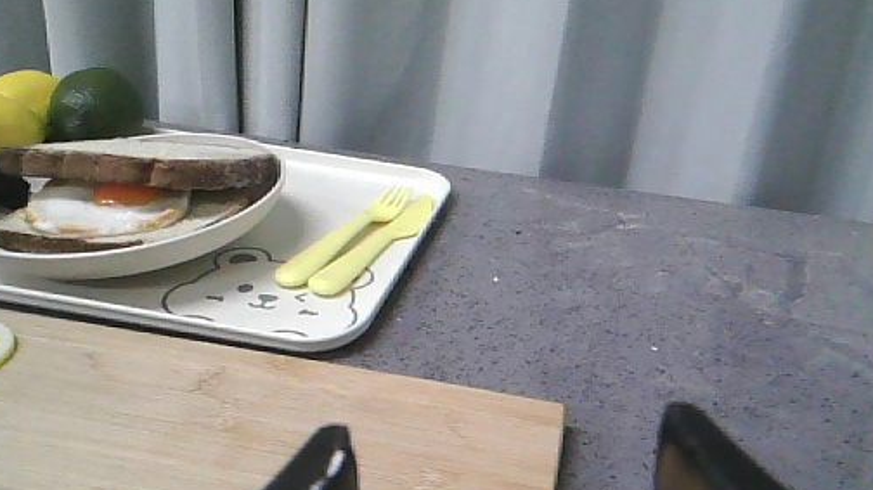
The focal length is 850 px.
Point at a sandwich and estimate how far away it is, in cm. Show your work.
Location: (111, 194)
Edge pixels: (28, 199), (272, 185)
Apparent span = sqrt((272 - 28)^2 + (199 - 185)^2) = 244 px
Physical span ≈ 15.1 cm
Depth = focal length * physical span / apparent span = 850 * 15.1 / 244 = 52.6 cm
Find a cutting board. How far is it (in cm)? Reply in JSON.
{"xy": [111, 445], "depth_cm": 37.2}
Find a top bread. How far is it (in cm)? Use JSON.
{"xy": [174, 165], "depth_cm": 53.1}
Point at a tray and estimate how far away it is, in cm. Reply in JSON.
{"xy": [222, 295], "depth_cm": 51.5}
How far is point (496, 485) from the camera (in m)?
0.37
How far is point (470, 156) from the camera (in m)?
0.79
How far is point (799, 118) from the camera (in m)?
0.72
